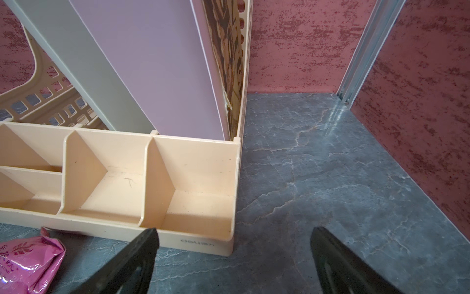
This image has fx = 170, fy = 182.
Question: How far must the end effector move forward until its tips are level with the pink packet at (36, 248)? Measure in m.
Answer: 0.030 m

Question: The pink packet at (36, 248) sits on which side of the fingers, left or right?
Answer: Left

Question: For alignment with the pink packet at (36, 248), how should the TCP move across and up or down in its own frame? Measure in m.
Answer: 0.176 m to the left, 0.055 m down

